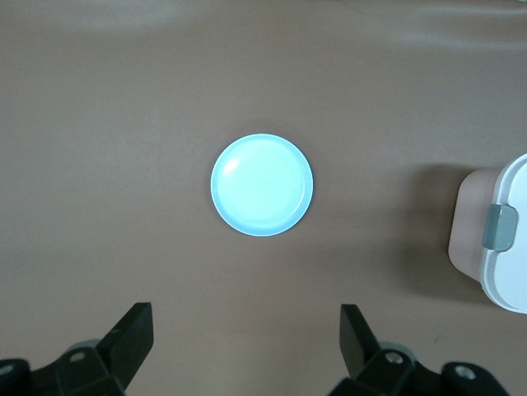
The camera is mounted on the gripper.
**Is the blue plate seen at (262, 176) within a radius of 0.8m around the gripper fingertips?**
Yes

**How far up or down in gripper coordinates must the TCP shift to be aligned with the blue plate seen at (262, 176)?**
0.070m up

